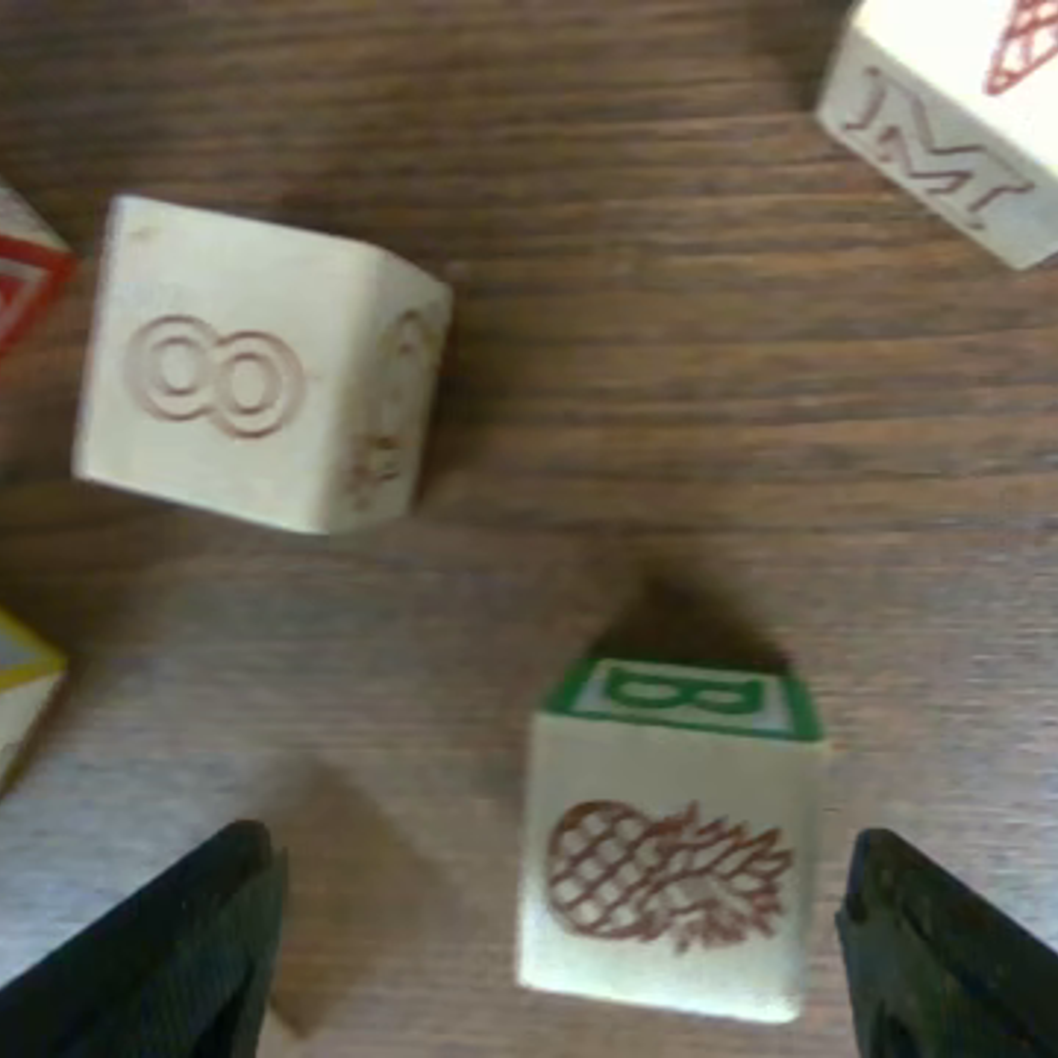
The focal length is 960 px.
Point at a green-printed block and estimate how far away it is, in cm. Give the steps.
Pixel: (627, 692)
Opposite edges: (562, 684), (816, 712)
Apparent span = √((816 - 562)² + (712 - 684)²) = 256 px
Physical span ≈ 2.9 cm
Distance from the camera = focal length × physical span / apparent span = 960 × 2.9 / 256 = 10.9 cm
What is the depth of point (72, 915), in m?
0.145
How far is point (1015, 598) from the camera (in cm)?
11.9
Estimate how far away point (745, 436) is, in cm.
12.2
